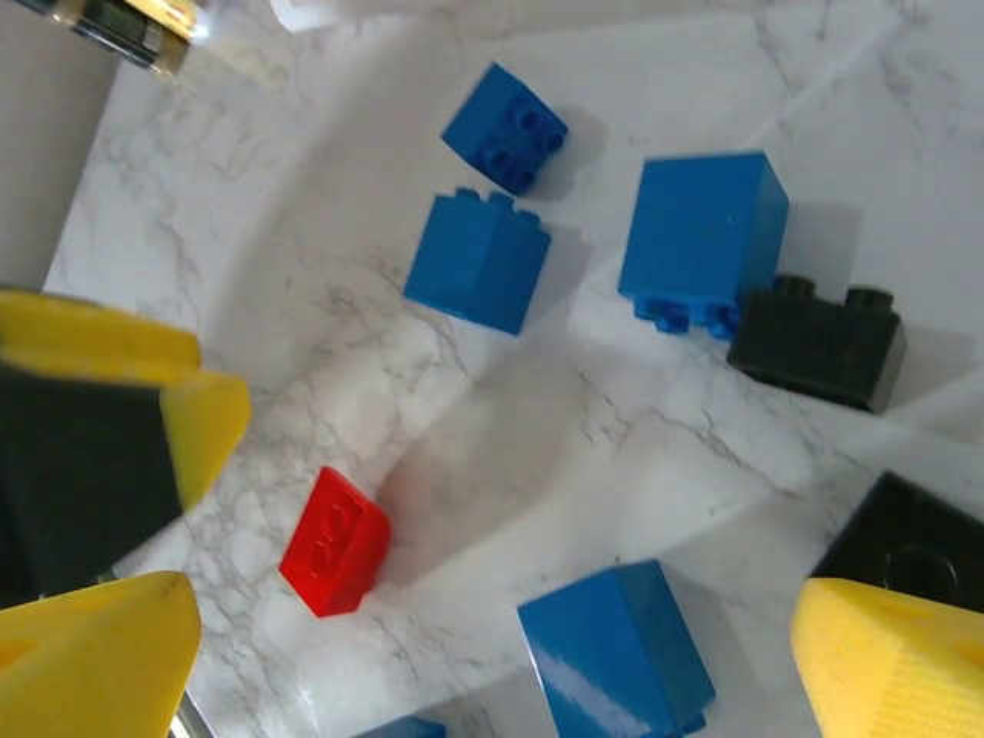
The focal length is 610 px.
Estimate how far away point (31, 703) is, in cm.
6.3
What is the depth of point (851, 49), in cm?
16.8
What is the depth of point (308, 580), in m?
0.229
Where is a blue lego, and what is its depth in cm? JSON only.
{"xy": [503, 131], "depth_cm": 20.3}
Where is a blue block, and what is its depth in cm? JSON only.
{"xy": [617, 660], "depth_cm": 14.6}
